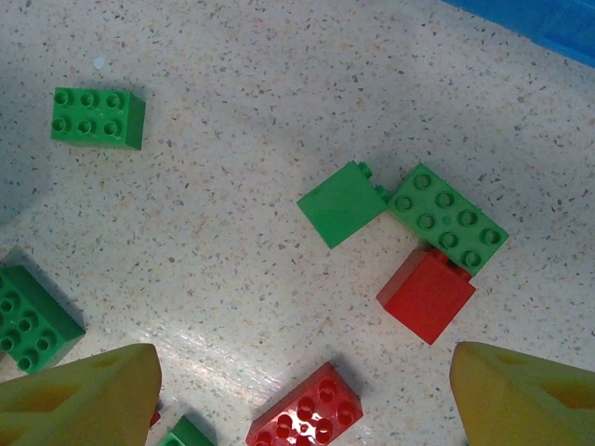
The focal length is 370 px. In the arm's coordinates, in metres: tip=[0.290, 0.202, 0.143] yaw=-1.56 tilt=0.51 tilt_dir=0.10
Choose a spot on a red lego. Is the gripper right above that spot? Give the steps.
Red lego: at (323, 406)
Spot straight below the gripper: (314, 293)
Gap right in the picture ≈ 0.004 m
Gap up in the picture ≈ -0.063 m
Picture right, in the arm's axes = (cos(yaw), sin(yaw)) = (cos(-1.56), sin(-1.56)) = (0.011, -1.000)
Picture up, in the arm's axes = (-sin(yaw), cos(yaw)) = (1.000, 0.011)
Move = gap right × picture right + gap up × picture up = 0.004 × (0.011, -1.000) + (-0.063) × (1.000, 0.011) = (-0.063, -0.005) m
New position = tip + move = (0.290, 0.202) + (-0.063, -0.005) = (0.227, 0.197) m
Distance to move = √((-0.063)² + (-0.005)²) = 0.063 m
Lined up (within 0.02 m)? 0.063 ≥ 0.02, so no
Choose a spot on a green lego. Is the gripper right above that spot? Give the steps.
Green lego: at (38, 332)
Spot straight below the gripper: (314, 293)
Gap right in the picture ≈ -0.167 m
Gap up in the picture ≈ -0.022 m
Picture right, in the arm's axes = (cos(yaw), sin(yaw)) = (cos(-1.56), sin(-1.56)) = (0.011, -1.000)
Picture up, in the arm's axes = (-sin(yaw), cos(yaw)) = (1.000, 0.011)
Move = gap right × picture right + gap up × picture up = -0.167 × (0.011, -1.000) + (-0.022) × (1.000, 0.011) = (-0.024, 0.167) m
New position = tip + move = (0.290, 0.202) + (-0.024, 0.167) = (0.266, 0.369) m
Distance to move = √((-0.024)² + 0.167²) = 0.169 m
Lined up (within 0.02 m)? 0.169 ≥ 0.02, so no
